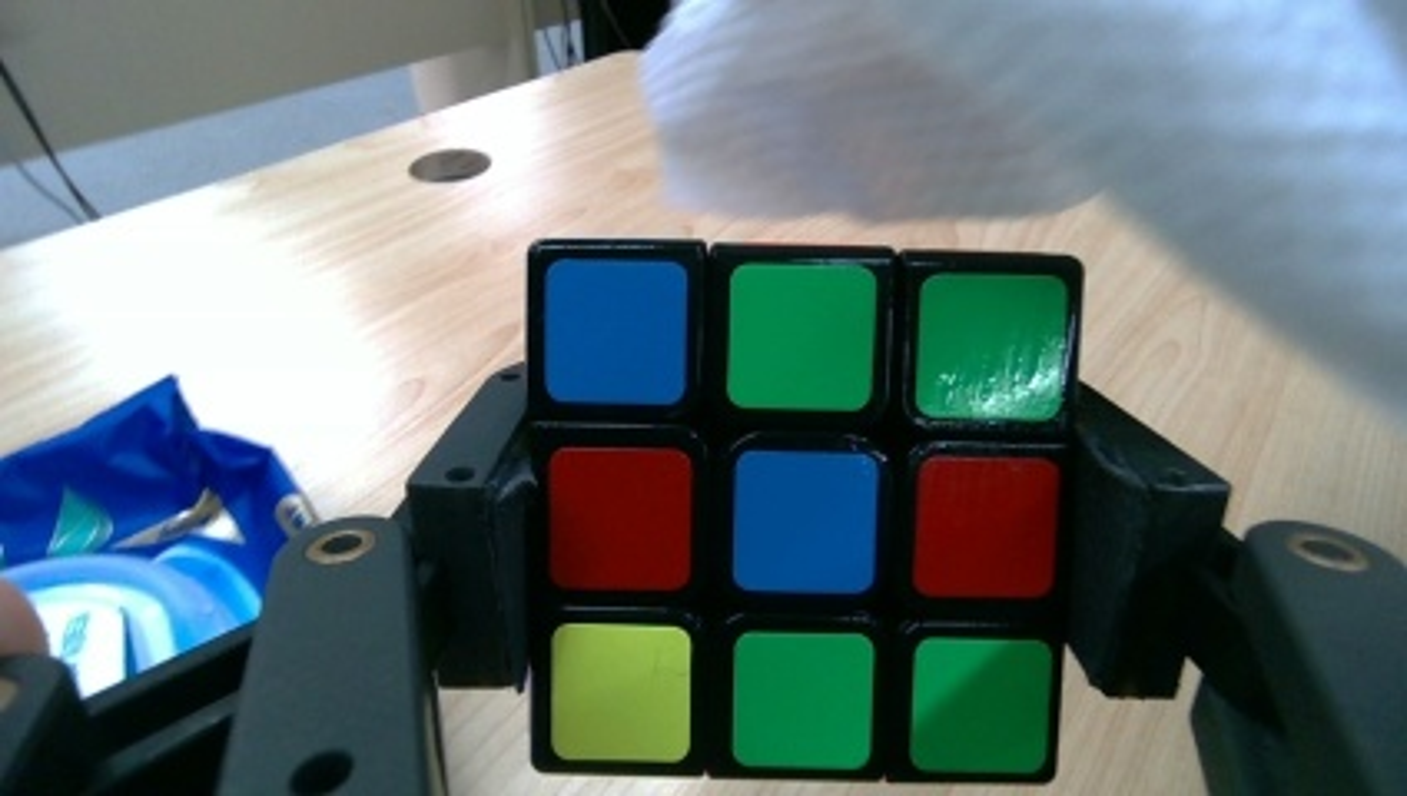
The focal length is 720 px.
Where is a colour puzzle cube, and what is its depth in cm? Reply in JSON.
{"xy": [798, 399], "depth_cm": 8.4}
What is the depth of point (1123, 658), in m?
0.075
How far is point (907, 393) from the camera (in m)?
0.082
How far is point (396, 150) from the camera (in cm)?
45.9
